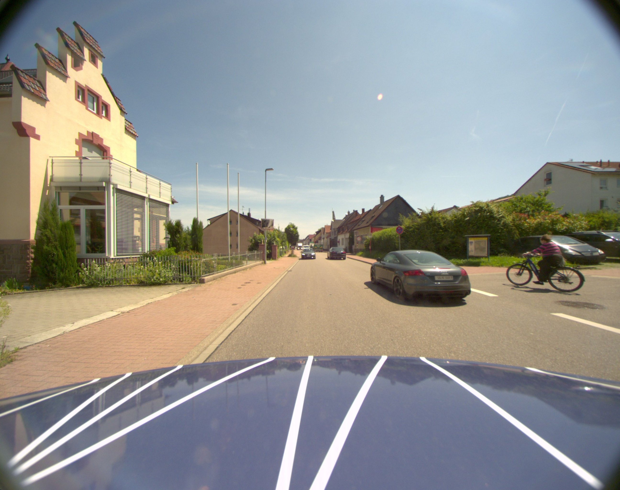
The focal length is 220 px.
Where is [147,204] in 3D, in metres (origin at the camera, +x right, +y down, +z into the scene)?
(-9.03, -2.35, 12.00)

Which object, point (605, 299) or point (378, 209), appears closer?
point (605, 299)

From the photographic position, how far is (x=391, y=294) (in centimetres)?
727

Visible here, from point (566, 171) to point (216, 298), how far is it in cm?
4934

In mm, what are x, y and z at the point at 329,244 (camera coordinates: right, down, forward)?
(6088, -921, 75016)

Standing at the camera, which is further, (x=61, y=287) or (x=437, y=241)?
(x=437, y=241)

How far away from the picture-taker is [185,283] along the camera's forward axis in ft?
28.7

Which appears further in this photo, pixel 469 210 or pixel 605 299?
pixel 469 210

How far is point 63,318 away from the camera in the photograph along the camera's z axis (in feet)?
16.9

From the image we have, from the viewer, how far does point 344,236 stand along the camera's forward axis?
2061 inches

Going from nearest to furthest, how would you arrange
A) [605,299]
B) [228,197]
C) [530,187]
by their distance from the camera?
[605,299] → [228,197] → [530,187]

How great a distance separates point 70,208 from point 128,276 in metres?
4.41

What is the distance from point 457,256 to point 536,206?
1158 cm

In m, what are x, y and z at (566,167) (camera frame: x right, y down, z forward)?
(37.33, -11.67, 31.86)

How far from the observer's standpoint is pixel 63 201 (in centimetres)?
1039

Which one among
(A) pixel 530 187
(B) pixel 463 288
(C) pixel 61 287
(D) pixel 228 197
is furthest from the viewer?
(A) pixel 530 187

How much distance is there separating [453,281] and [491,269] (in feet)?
33.2

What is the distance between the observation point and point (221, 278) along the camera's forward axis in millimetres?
10276

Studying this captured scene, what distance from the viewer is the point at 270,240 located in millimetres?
26277

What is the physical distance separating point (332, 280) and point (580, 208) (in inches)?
1657

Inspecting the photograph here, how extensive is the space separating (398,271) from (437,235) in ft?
37.6

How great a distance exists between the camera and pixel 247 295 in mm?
7496

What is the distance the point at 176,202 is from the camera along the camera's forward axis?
19.3 metres
